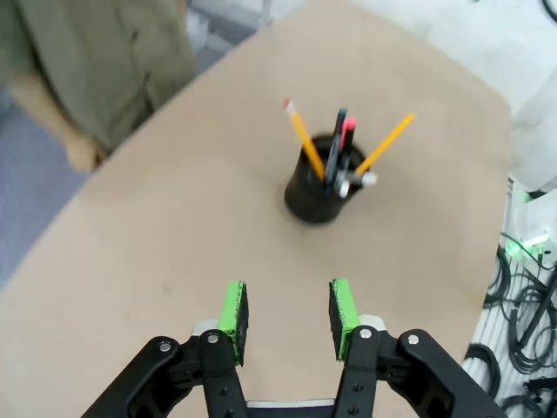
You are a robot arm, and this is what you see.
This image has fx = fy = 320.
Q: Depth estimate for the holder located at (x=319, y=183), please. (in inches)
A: Around 13.2 inches
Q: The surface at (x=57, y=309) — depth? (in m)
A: Around 0.312 meters
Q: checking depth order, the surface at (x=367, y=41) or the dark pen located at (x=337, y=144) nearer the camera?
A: The dark pen located at (x=337, y=144)
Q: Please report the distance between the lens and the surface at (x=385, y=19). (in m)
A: Around 0.667 meters
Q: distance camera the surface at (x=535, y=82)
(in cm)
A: Around 117.5 centimeters
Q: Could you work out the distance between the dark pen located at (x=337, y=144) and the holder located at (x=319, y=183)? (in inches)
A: Around 1.8 inches
